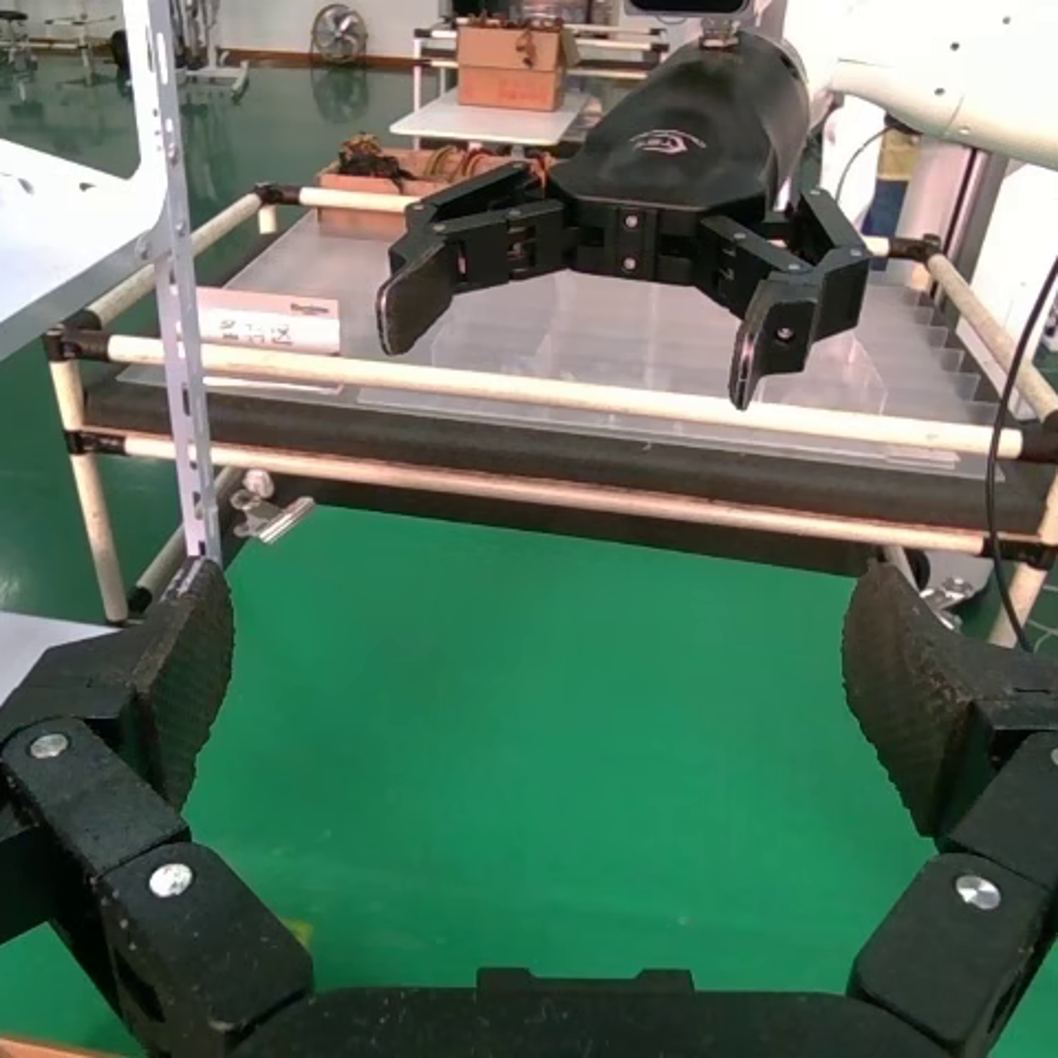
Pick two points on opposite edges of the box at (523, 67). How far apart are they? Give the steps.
Physical size ≈ 34.7 cm
Opposite edges: (458, 65), (568, 70)
Apparent size = √((568 − 458)² + (70 − 65)²) = 110 px
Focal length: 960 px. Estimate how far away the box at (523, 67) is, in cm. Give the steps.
Depth = focal length × physical size / apparent size = 960 × 34.7 / 110 = 302.8 cm
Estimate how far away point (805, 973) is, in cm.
50.8
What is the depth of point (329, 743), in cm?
62.4
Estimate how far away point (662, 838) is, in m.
0.577
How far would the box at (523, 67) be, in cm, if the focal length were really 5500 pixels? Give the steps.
Depth = focal length × physical size / apparent size = 5500 × 34.7 / 110 = 1735.0 cm
